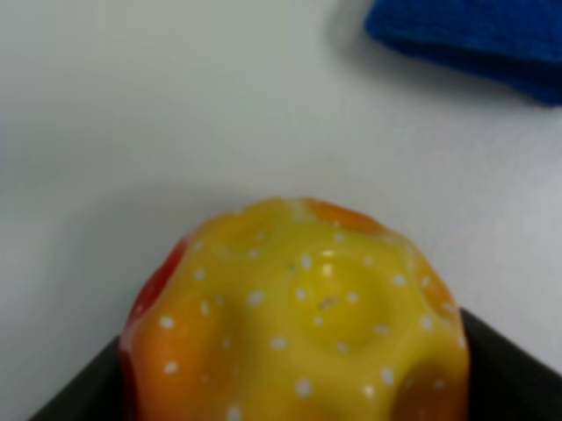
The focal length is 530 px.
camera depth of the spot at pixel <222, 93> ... 0.151m
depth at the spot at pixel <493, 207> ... 0.150m
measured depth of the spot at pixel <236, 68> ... 0.151m
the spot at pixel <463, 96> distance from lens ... 0.150m
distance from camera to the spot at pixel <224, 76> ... 0.151m
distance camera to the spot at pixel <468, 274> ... 0.150m
